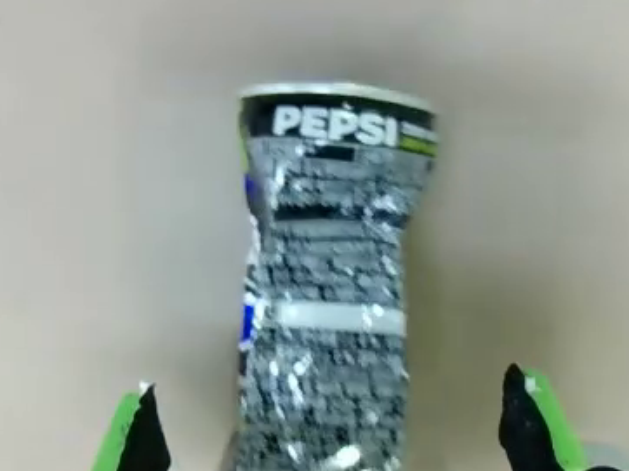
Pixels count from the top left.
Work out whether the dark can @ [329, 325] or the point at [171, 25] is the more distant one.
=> the point at [171, 25]
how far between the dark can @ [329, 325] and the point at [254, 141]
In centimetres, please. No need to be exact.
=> 5 centimetres
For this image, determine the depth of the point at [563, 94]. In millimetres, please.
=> 176 millimetres
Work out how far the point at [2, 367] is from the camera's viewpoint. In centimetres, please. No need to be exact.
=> 21 centimetres
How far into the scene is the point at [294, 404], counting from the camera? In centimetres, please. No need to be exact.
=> 15 centimetres
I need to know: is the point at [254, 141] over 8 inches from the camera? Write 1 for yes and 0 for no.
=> 0
